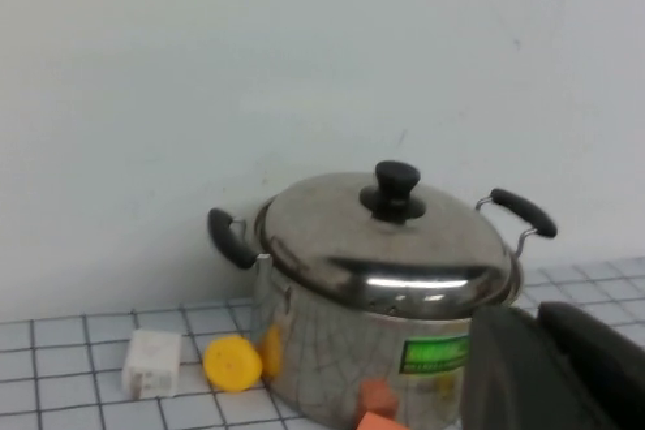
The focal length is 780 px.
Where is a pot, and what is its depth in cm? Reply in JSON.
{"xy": [377, 266], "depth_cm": 57.9}
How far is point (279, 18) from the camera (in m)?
0.700
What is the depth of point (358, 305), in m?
0.578
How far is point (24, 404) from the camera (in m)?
0.622
